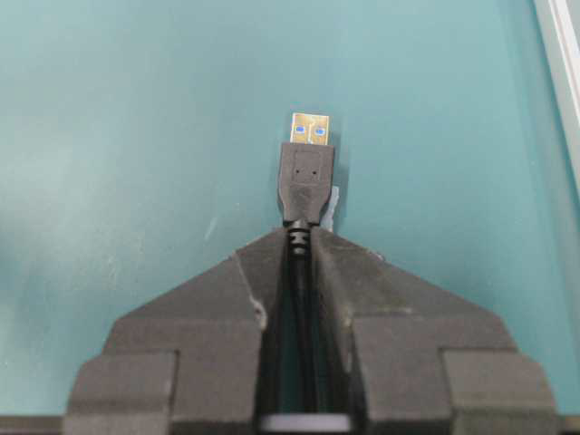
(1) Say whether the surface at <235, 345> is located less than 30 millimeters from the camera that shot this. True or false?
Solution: false
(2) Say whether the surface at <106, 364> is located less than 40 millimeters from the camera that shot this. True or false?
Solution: false
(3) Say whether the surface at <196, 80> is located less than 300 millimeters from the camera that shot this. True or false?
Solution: true
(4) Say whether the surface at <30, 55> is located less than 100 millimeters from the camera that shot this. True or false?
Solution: false
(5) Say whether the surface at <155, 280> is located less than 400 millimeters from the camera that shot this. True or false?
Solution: true
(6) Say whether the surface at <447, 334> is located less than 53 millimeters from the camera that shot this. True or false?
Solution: false
